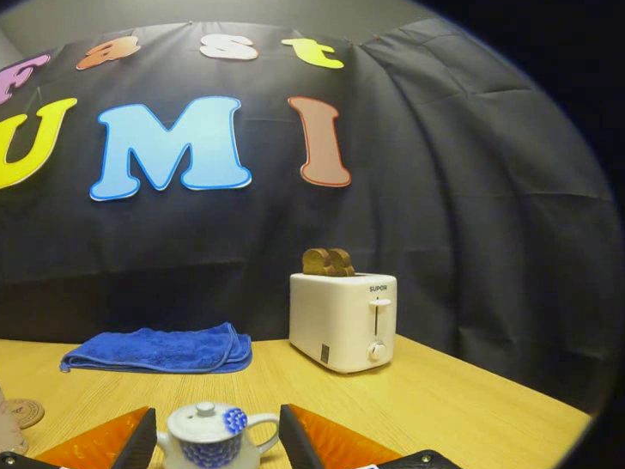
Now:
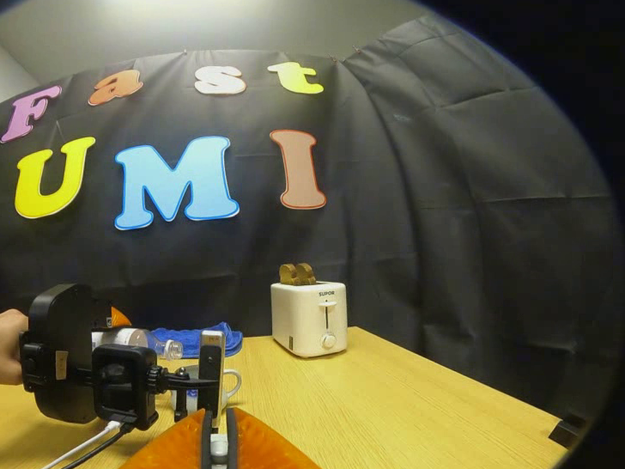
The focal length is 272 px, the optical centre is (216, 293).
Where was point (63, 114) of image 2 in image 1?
[47, 80]
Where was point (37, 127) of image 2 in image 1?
[16, 94]
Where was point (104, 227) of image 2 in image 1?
[77, 198]
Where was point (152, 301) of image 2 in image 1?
[134, 295]
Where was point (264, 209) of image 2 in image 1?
[279, 184]
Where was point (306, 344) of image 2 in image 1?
[347, 355]
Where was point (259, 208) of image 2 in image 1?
[273, 182]
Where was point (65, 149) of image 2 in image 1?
[42, 112]
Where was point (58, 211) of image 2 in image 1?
[23, 180]
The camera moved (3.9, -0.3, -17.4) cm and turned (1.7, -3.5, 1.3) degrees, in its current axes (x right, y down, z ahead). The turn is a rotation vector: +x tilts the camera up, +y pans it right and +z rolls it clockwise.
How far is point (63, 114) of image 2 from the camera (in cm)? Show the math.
Match in image 1: (47, 80)
Lens distortion: too large to triangulate
Estimated depth ~ 71.8 cm
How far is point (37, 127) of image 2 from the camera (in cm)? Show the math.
Match in image 1: (16, 94)
Lens distortion: too large to triangulate
Estimated depth ~ 71.3 cm
